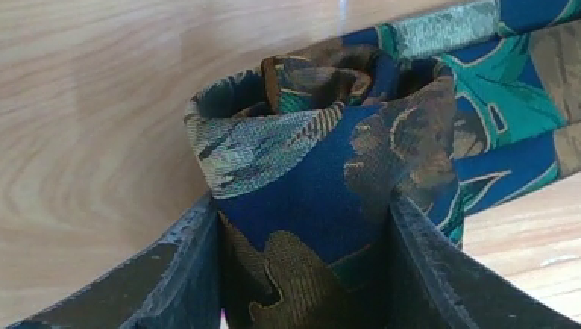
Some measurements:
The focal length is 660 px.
> From where this photo was taken, how far away is point (537, 287)?
9.4 in
> From where this photo was taken, how far away is point (349, 249)?
4.8 in
> From where this photo was taken, how far away is point (266, 222)?
4.6 in
> From where this photo was taken, how far away is point (229, 253)?
4.9 in
